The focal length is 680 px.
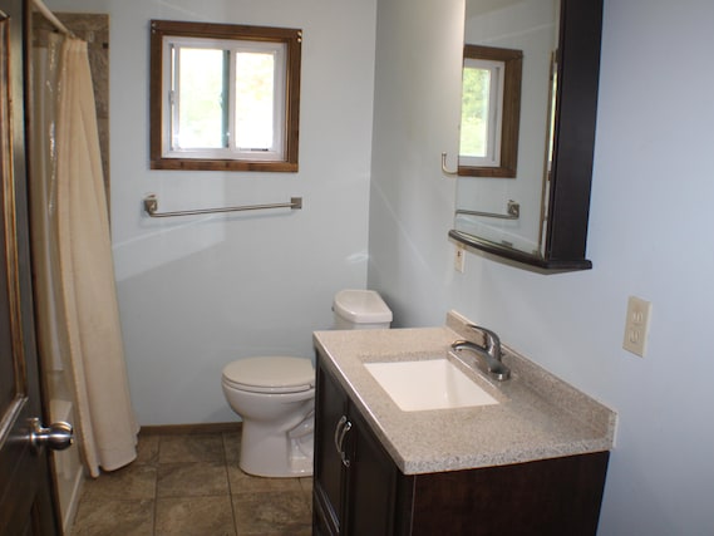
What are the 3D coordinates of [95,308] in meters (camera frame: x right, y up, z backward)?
(-1.14, -0.18, -2.99)

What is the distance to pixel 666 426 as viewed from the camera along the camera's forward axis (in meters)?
1.36

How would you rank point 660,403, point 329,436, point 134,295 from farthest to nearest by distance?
1. point 134,295
2. point 329,436
3. point 660,403

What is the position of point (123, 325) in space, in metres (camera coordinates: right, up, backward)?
(-1.16, -0.29, -3.39)

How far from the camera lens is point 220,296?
3.46m

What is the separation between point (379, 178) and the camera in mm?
3334

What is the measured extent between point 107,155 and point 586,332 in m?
2.44

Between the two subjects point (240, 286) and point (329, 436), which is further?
point (240, 286)

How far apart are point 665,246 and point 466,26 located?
1.08 meters

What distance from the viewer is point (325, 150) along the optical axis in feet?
11.3

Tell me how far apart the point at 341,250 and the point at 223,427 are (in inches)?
44.1

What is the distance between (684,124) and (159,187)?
2540 mm

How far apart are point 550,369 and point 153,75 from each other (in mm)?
2346

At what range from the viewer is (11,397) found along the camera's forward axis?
107 centimetres

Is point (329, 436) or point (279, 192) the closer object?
point (329, 436)

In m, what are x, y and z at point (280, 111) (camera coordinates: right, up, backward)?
(-0.39, 0.79, -3.42)

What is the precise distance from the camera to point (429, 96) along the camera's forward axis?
259 centimetres

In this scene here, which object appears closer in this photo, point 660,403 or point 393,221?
point 660,403

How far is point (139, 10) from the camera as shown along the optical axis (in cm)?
316

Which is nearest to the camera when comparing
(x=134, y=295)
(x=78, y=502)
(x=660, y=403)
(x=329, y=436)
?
(x=660, y=403)

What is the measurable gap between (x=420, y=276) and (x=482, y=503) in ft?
4.38

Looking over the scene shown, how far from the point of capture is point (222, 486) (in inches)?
118

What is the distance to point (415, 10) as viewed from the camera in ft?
9.04
